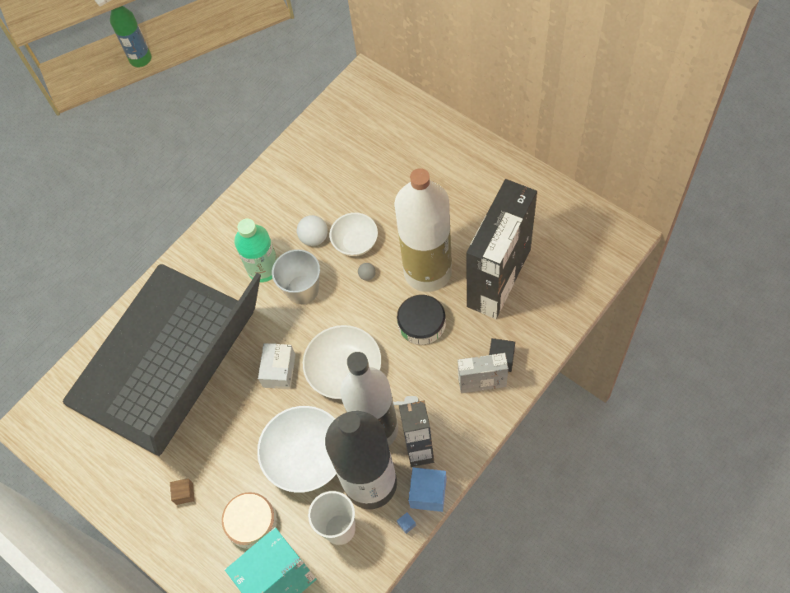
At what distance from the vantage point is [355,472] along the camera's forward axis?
54.20 inches

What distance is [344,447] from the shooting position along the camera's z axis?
4.407 feet

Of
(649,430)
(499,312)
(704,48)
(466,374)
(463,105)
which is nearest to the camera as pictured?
(704,48)

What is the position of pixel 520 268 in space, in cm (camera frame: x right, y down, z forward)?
(22.5, -4.9, 173.5)

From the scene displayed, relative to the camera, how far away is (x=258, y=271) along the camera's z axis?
1.731 metres

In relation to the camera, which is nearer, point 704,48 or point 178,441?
point 704,48

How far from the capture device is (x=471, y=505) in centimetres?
246.4

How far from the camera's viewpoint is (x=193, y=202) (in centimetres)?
292.5

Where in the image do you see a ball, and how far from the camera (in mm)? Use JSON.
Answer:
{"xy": [312, 231], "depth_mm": 1750}

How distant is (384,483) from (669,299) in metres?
1.448

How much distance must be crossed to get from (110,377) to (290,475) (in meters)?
0.373

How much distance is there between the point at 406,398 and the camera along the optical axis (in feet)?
5.411

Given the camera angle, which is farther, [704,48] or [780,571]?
[780,571]

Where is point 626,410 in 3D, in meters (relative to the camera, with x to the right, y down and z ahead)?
(0.609, 0.300, 2.545)

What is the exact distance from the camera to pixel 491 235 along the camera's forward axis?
154.7 centimetres

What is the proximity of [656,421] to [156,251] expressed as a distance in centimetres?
149.7

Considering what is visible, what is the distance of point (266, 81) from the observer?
10.190 ft

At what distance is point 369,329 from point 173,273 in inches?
15.02
